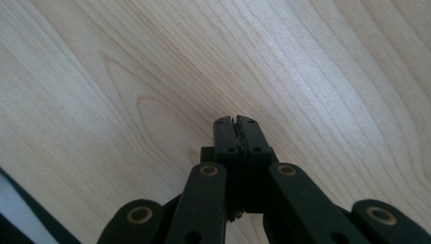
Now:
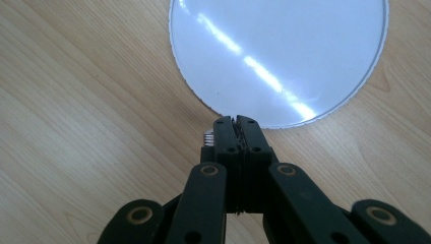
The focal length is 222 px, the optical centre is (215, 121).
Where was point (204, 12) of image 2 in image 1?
out of view
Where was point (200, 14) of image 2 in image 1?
out of view
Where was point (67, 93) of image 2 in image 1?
out of view
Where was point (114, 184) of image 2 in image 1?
[200, 9]
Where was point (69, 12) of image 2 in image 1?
out of view
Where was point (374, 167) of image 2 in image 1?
out of view
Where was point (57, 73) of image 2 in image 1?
out of view
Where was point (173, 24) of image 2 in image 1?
out of view
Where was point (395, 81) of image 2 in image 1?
out of view
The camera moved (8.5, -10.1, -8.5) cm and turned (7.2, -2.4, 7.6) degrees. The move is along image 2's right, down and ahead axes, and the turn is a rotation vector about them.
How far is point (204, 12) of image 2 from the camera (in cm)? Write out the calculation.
In image 1: out of view, so can't triangulate
Depth ≈ 17.9 cm
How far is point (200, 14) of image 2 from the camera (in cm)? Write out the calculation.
In image 1: out of view, so can't triangulate
Depth ≈ 17.9 cm
